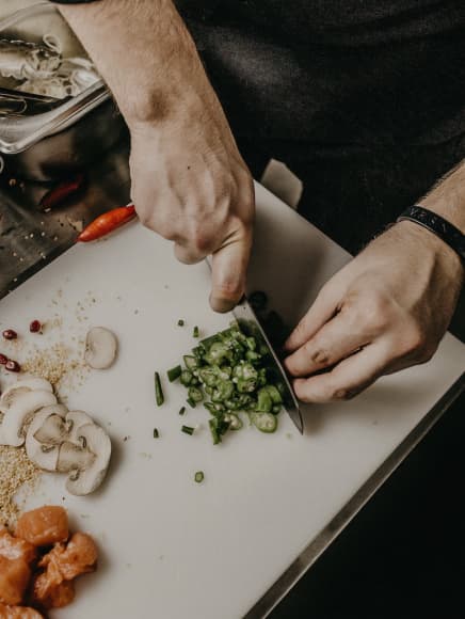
Give your best guess for how wide the red chili pepper @ 107,223 is. In millimeters, please. Number only.
21
What's the physical length of the sliced white mushroom @ 97,466 in millimeters? Number only.
70
Give the depth of the red chili pepper @ 107,223 relative to the camera. In millimeters, please. Number only.
979
Checking: how far is the sliced white mushroom @ 97,466 from my camera right now in millimeters? Number only.
885
